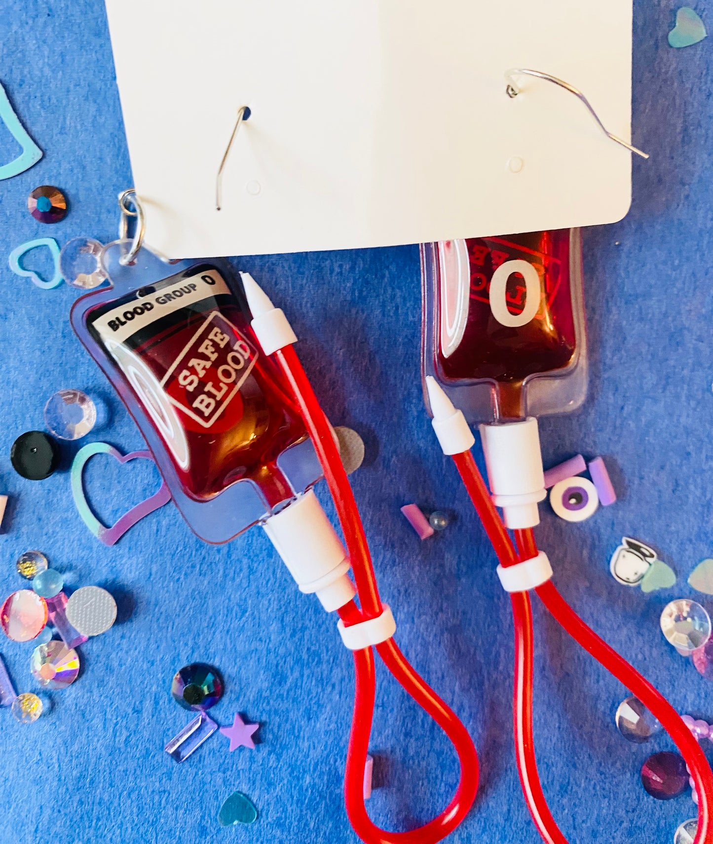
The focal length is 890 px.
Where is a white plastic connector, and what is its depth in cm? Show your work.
Pixel: (312, 551)
Edge pixels: (287, 506), (342, 606)
Size in pixels = sqrt((342 - 287)^2 + (606 - 506)^2) = 114 px
Real size ≈ 1.3 cm
Depth = focal length * real size / size in pixels = 890 * 1.3 / 114 = 10.1 cm
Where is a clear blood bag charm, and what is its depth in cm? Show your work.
Pixel: (198, 388)
Edge pixels: (116, 241), (268, 515)
Size in pixels = sqrt((268 - 116)^2 + (515 - 241)^2) = 313 px
Real size ≈ 3.6 cm
Depth = focal length * real size / size in pixels = 890 * 3.6 / 313 = 10.2 cm
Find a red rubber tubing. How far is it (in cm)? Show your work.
Pixel: (333, 478)
Edge pixels: (287, 346), (379, 614)
Size in pixels = sqrt((379 - 287)^2 + (614 - 346)^2) = 283 px
Real size ≈ 3.1 cm
Depth = focal length * real size / size in pixels = 890 * 3.1 / 283 = 9.7 cm
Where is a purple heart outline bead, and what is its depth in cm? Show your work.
Pixel: (128, 516)
Edge pixels: (80, 448), (133, 525)
Size in pixels = sqrt((133 - 80)^2 + (525 - 448)^2) = 93 px
Real size ≈ 1.2 cm
Depth = focal length * real size / size in pixels = 890 * 1.2 / 93 = 11.5 cm
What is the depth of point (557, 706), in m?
0.113
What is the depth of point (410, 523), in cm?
11.3
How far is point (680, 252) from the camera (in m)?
0.106
